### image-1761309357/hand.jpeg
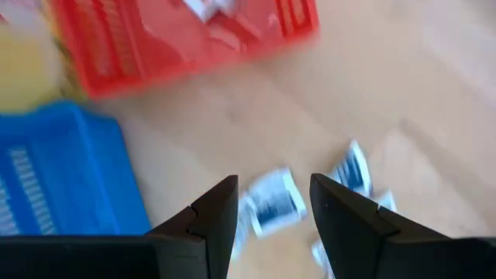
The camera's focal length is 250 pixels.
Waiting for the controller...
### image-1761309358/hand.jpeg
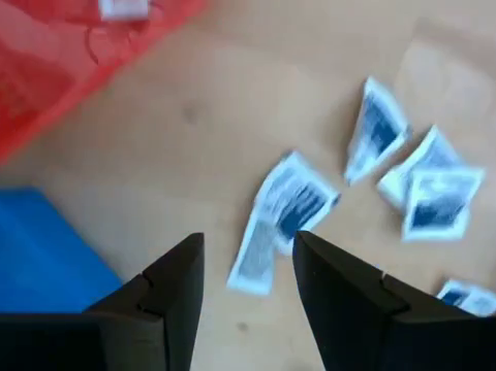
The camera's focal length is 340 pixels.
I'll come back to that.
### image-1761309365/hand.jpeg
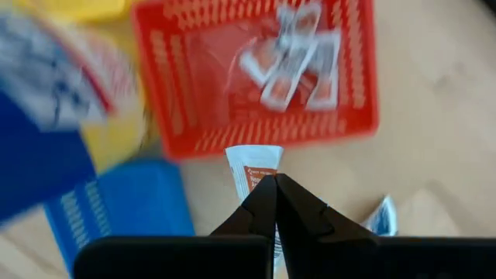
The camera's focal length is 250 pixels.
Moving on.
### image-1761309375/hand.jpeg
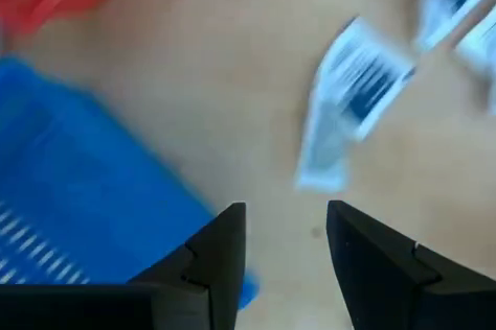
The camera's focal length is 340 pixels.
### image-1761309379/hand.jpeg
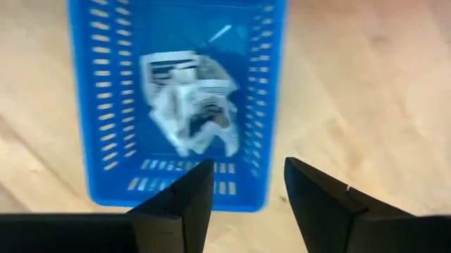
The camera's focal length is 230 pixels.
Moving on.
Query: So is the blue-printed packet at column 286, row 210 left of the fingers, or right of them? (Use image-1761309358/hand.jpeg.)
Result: right
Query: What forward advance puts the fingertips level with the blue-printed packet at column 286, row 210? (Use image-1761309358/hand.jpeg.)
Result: ~9.7 centimeters
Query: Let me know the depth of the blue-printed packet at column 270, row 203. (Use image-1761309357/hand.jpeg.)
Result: ~21.9 centimeters
